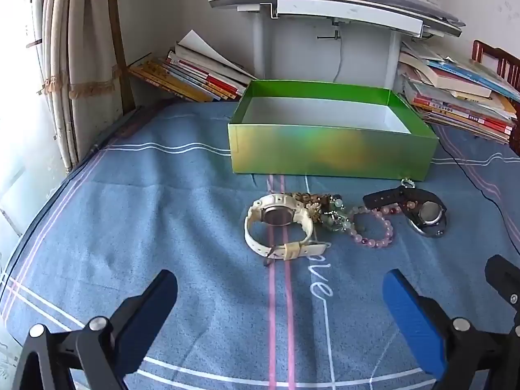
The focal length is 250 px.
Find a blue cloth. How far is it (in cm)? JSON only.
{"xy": [298, 345], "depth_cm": 16.9}
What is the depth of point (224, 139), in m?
0.403
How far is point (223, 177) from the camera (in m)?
0.321
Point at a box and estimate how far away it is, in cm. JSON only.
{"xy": [286, 127], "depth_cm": 28.2}
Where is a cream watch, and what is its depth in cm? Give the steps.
Position in the image: (277, 210)
Endpoints: (260, 199), (295, 258)
Apparent size = sqrt((295 - 260)**2 + (258 - 199)**2) = 69 px
Physical size ~ 6.5 cm
Depth = focal length * physical size / apparent size = 250 * 6.5 / 69 = 23.6 cm
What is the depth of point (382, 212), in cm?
27.7
